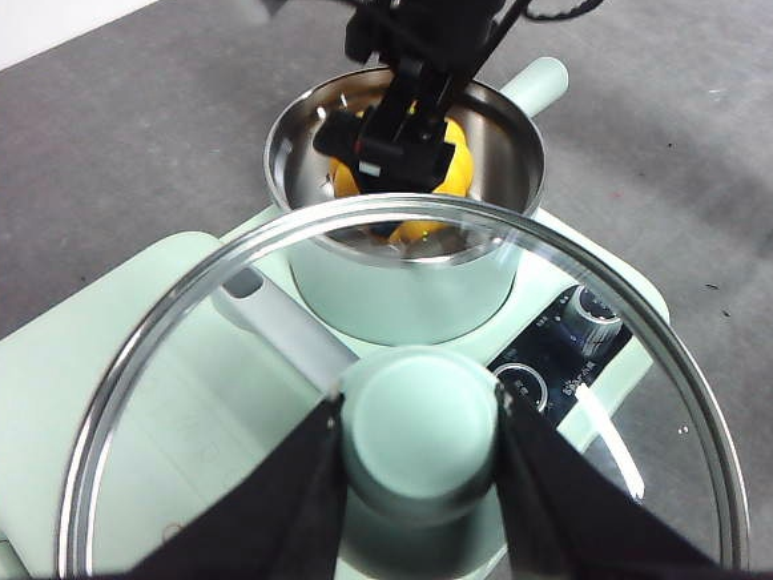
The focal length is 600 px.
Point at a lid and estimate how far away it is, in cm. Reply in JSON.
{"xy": [273, 323], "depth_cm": 28.9}
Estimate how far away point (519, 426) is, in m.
0.100
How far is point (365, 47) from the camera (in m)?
0.294
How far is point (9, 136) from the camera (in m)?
0.542
